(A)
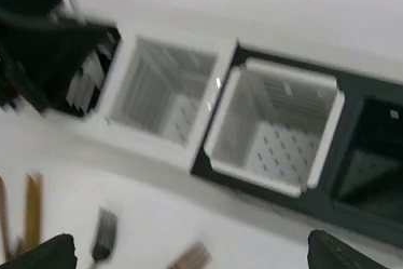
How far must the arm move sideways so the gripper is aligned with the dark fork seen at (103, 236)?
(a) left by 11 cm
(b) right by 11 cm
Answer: a
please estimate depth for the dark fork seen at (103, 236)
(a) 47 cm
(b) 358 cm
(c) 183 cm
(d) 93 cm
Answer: a
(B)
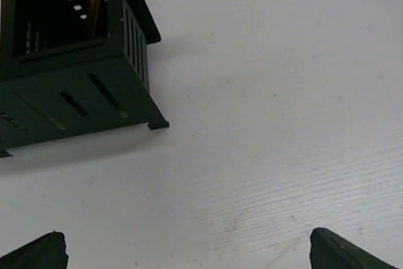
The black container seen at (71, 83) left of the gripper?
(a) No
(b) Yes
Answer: b
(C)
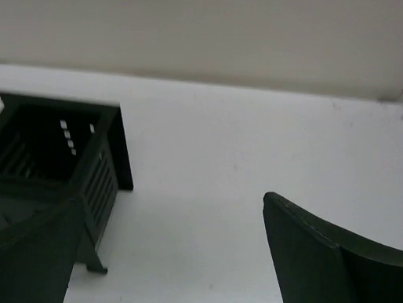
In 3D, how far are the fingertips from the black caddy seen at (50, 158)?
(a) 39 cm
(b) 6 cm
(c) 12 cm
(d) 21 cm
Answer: d
